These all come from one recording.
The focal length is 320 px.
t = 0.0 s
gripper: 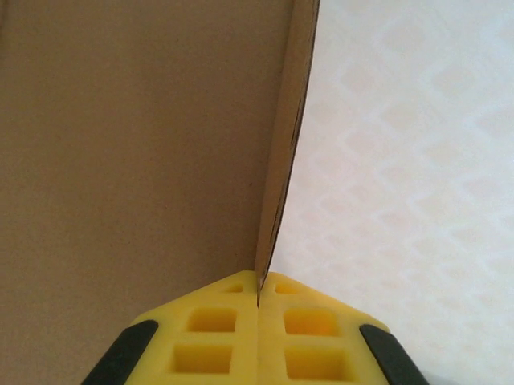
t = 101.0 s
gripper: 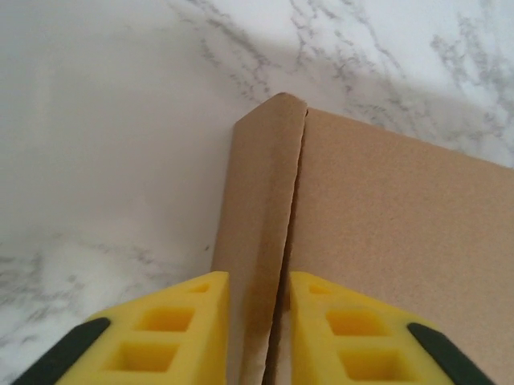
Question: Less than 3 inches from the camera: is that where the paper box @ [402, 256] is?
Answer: no

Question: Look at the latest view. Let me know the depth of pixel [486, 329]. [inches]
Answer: 5.4 inches

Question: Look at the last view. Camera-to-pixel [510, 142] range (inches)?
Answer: 13.8 inches

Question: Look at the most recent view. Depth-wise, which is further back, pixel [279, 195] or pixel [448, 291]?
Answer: pixel [448, 291]

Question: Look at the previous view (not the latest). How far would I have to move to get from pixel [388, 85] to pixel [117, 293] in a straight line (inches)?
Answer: 9.8 inches

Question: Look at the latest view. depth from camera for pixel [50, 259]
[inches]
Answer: 4.0 inches

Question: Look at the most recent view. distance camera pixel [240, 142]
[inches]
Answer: 5.0 inches

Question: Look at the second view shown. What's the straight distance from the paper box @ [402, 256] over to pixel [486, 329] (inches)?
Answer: 2.4 inches

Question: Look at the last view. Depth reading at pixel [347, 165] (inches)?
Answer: 4.4 inches

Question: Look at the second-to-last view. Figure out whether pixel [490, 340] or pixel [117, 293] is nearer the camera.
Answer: pixel [117, 293]

